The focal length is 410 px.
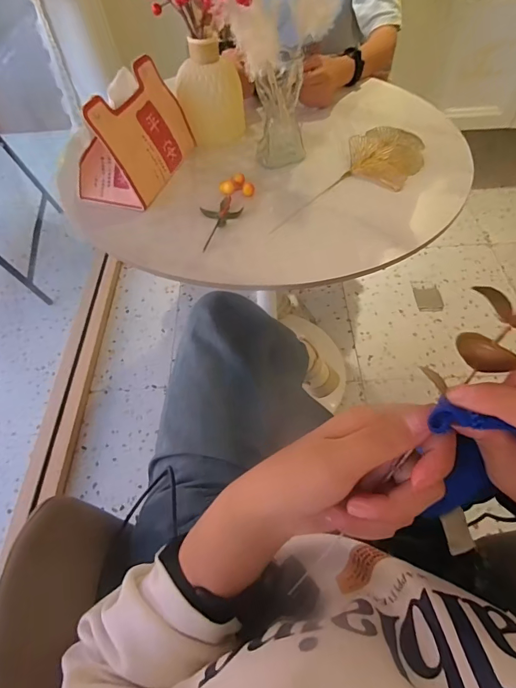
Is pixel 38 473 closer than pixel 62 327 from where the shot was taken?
Yes

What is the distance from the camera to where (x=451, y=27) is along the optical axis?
4.780ft

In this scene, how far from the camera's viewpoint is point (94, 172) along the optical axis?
0.623 m

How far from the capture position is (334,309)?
4.771 feet

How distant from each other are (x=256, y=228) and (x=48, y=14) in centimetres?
101.2

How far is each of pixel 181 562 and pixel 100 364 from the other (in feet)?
3.778

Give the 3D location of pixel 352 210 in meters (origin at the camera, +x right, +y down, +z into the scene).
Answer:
(0.140, -0.197, 0.616)

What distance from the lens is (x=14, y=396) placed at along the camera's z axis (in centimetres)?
128.5

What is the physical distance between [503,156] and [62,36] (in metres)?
1.589

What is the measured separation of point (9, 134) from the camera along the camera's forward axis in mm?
1628

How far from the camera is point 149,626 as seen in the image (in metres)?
0.262

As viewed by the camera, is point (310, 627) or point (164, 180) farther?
point (164, 180)

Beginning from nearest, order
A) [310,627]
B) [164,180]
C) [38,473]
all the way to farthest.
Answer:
[310,627]
[164,180]
[38,473]

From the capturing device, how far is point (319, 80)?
754 mm

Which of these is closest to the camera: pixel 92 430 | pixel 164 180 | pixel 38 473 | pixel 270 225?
pixel 270 225

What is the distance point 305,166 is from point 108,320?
3.231 feet

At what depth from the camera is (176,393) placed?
536 mm

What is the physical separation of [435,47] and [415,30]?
3.85 inches

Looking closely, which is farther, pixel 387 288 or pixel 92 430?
pixel 387 288

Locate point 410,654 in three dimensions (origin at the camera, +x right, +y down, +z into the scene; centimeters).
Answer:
(8.1, 16.4, 21.6)

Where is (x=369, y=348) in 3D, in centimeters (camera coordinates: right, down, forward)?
(36.5, 1.6, 136.0)

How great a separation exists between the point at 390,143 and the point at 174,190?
1.238ft

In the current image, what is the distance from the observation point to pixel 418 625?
0.742 feet
